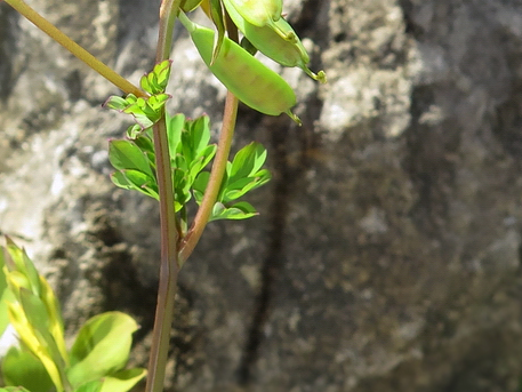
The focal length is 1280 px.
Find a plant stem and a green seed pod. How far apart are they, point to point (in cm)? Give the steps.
Plant stem: pixel (162, 143), depth ≈ 15.9 cm
Green seed pod: pixel (242, 73), depth ≈ 13.9 cm
Difference across the image ≈ 1.2 cm
Depth difference = 15.9 − 13.9 = 2.0 cm
Straight-line distance = √(difference across the image² + depth difference²) = √(1.2² + 2.0²) = 2.3 cm
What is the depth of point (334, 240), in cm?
22.6
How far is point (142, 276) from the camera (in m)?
0.229
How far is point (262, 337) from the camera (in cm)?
23.0
